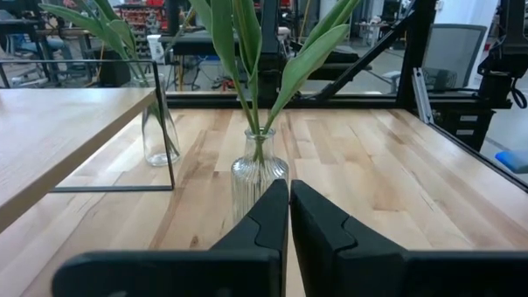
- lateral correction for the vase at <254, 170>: Left.
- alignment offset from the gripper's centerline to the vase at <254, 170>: Left by 0.7 inches; down by 2.3 inches.
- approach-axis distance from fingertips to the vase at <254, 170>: 5.5 inches.
